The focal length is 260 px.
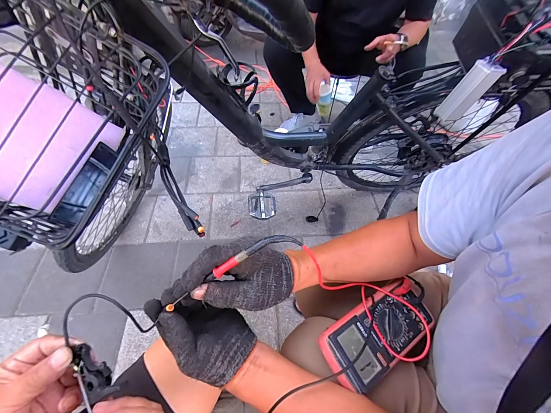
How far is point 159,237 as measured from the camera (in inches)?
40.69

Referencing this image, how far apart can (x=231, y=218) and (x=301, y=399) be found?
2.774 ft

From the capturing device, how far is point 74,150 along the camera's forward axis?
43.9cm

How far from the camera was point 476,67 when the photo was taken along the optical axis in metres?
0.484

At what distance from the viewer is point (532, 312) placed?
0.669 ft

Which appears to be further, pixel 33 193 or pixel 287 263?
pixel 33 193

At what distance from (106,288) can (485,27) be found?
125.5 centimetres

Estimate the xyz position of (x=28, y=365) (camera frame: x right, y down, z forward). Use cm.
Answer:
(-24.1, 15.5, 25.2)

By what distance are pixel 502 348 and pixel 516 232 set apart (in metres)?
0.104

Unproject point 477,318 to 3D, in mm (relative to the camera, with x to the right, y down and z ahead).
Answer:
(210, 117, 269)

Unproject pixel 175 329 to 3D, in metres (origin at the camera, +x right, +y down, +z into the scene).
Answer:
(-0.121, 0.150, 0.314)

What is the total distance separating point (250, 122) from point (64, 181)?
42.4 centimetres

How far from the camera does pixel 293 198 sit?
3.844 ft

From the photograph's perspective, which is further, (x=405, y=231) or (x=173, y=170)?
(x=173, y=170)

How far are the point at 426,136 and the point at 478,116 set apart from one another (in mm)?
144

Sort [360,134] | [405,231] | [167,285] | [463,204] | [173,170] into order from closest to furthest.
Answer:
[463,204], [405,231], [360,134], [167,285], [173,170]

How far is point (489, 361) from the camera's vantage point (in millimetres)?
246

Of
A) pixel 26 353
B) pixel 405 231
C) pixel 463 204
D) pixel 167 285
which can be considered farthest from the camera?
pixel 167 285

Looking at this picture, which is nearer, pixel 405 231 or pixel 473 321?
pixel 473 321

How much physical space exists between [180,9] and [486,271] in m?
0.479

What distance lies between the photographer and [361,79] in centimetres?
166.5

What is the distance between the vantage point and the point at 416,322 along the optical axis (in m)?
0.391

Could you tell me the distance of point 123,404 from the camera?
8.83 inches
